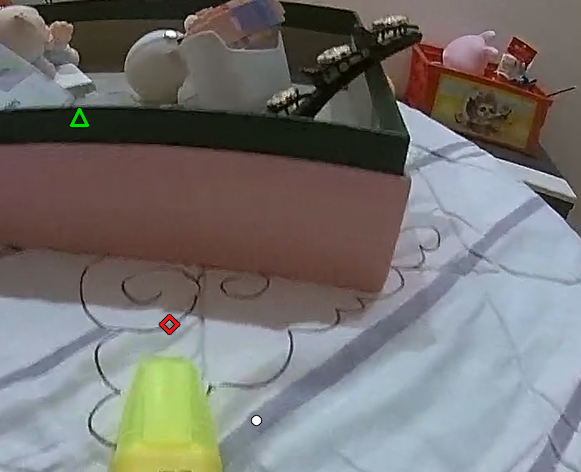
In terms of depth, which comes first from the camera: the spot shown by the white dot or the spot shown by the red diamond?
the spot shown by the white dot
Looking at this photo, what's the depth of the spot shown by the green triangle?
around 153 mm
